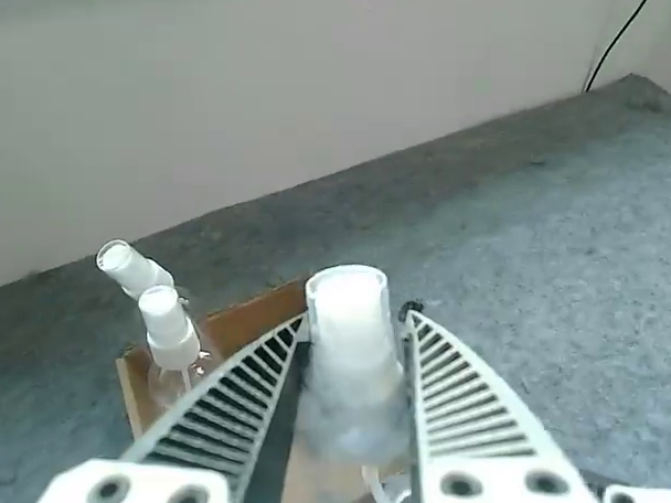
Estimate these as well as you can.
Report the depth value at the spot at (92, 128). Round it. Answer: Approximately 39 cm.
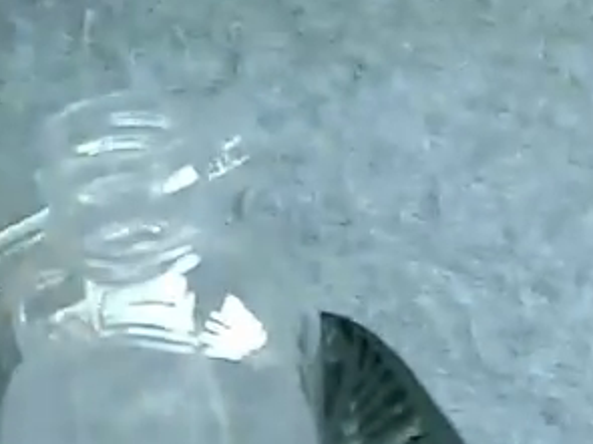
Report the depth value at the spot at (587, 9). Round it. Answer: Approximately 28 cm.
